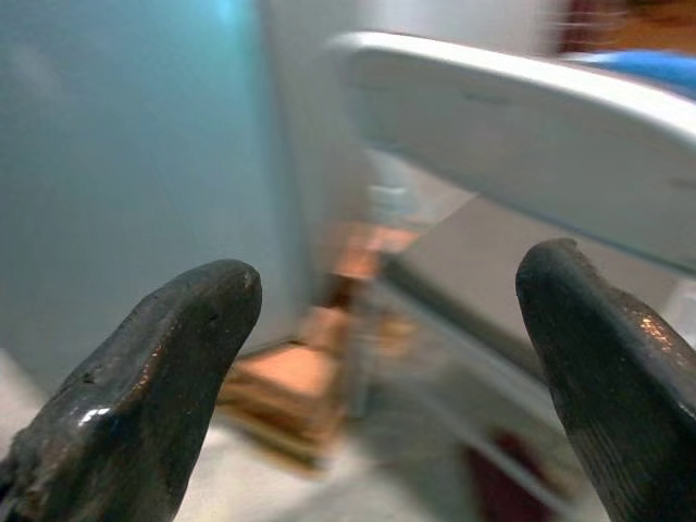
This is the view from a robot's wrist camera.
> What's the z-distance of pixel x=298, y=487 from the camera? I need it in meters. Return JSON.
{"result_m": 0.853}
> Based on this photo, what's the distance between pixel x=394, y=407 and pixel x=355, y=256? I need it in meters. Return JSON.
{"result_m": 0.333}
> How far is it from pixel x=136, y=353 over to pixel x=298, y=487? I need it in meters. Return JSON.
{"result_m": 0.903}
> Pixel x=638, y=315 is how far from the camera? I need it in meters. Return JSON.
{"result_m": 0.068}
